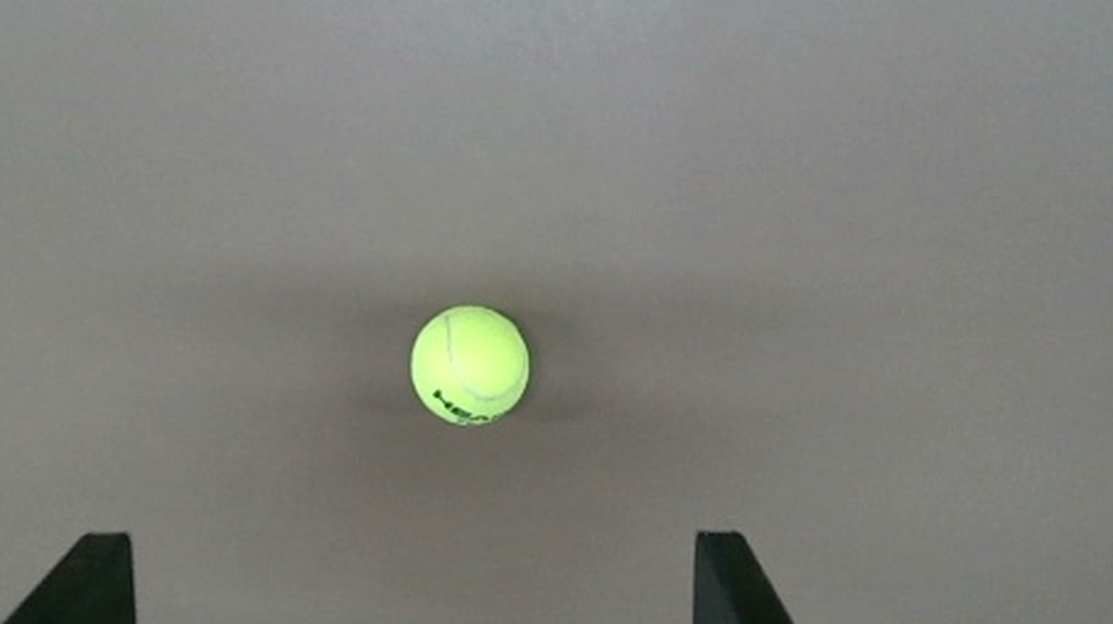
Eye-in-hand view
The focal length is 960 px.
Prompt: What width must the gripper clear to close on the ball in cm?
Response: roughly 6.7 cm

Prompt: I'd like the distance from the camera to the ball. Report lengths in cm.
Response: roughly 50.2 cm

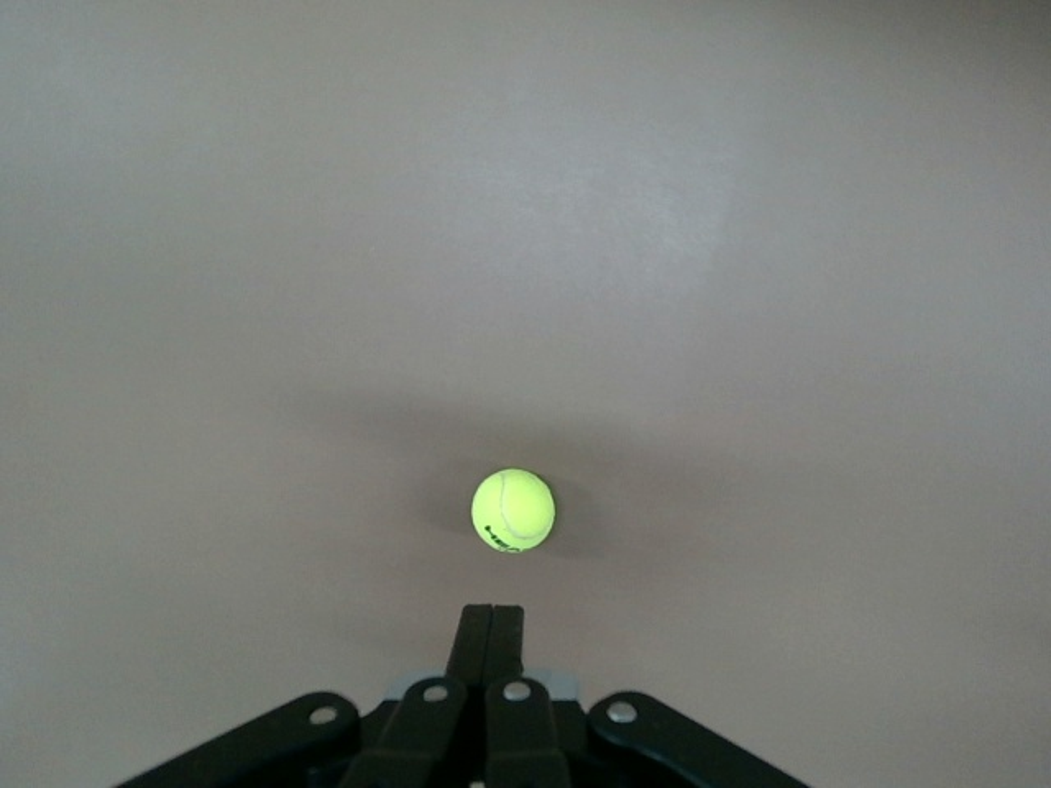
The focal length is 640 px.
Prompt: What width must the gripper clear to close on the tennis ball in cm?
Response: roughly 6.6 cm

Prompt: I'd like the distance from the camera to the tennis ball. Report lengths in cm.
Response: roughly 47.2 cm

